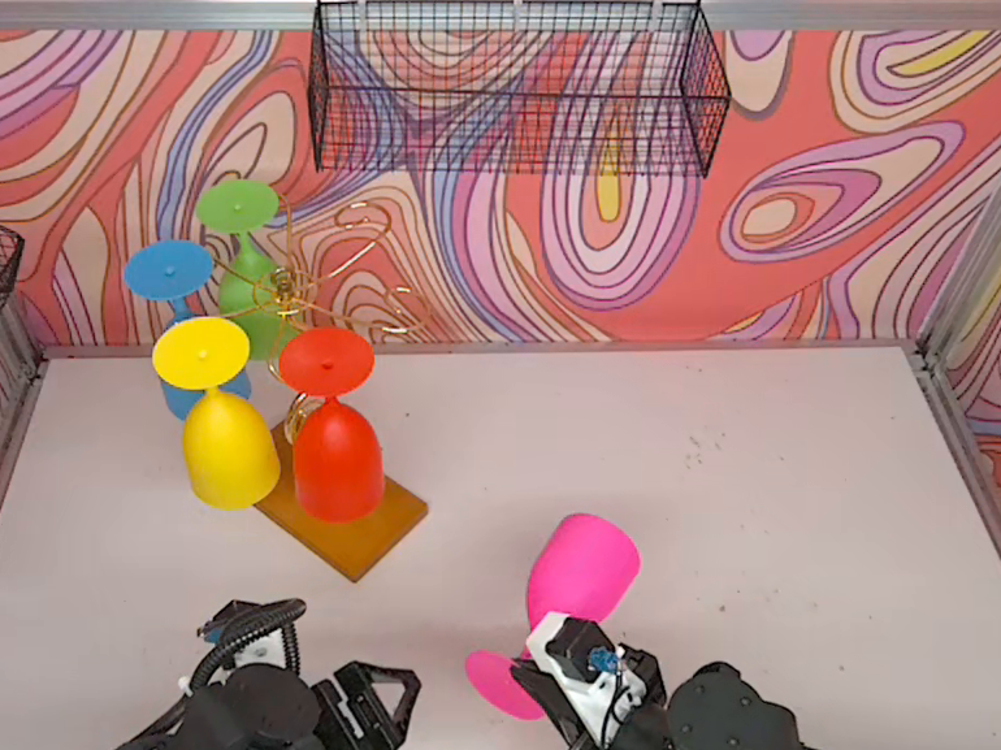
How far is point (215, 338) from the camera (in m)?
0.766
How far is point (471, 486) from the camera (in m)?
1.102
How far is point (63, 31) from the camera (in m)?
0.960
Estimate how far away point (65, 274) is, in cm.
118.3
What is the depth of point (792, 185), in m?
1.104
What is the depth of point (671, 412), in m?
1.184
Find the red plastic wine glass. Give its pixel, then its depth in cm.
(338, 469), 85.1 cm
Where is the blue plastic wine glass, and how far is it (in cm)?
(172, 271), 82.4 cm
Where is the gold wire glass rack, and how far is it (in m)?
(287, 299), 0.838 m
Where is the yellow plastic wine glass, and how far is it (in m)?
(232, 456), 0.828 m
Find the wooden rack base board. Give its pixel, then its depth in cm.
(356, 546), 102.7 cm
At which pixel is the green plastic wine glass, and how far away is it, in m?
(250, 291), 0.838 m
